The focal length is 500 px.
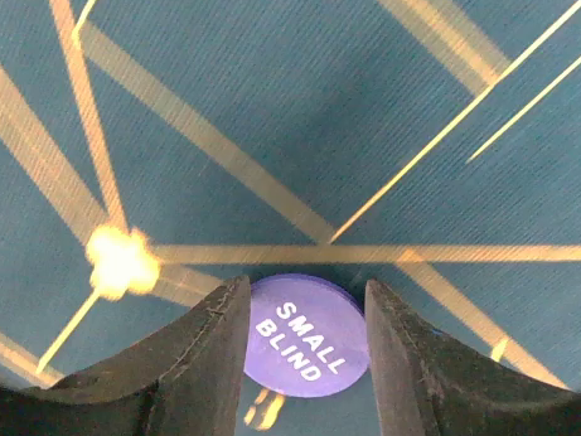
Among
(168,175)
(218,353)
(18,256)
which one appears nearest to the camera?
(218,353)

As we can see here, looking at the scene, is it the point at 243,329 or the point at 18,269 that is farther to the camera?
the point at 18,269

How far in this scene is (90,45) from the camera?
0.13 m

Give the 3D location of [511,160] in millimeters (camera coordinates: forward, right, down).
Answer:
(126, 57, -15)

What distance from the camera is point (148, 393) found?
2.62 inches

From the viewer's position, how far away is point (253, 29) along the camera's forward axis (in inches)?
4.83

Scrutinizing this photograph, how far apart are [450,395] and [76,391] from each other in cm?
5.0

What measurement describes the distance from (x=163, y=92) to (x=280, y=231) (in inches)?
1.97

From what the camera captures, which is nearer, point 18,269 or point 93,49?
point 93,49

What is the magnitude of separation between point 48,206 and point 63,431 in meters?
0.12

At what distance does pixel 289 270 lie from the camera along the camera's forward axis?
15.1 cm

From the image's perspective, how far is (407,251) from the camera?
0.14m

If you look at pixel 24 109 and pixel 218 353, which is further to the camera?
pixel 24 109

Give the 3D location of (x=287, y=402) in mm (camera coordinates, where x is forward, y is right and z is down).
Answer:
(176, -1, 66)

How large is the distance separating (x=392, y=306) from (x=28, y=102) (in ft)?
0.38

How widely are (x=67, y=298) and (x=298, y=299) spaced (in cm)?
8.2

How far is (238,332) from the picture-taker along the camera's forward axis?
0.13 meters

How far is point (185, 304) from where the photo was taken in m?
0.16

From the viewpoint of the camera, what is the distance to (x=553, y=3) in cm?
10.9

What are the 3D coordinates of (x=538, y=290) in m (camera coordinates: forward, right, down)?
(0.140, 0.073, 0.021)

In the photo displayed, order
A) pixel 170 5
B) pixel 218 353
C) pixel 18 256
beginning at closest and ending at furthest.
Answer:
1. pixel 218 353
2. pixel 170 5
3. pixel 18 256

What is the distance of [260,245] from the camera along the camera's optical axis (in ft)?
0.49
